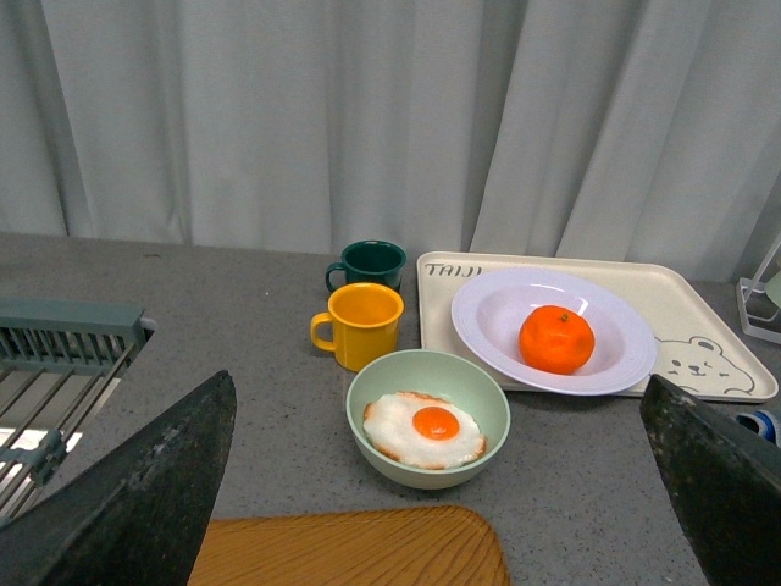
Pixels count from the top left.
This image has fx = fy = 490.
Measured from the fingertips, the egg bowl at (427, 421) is 34 centimetres away.
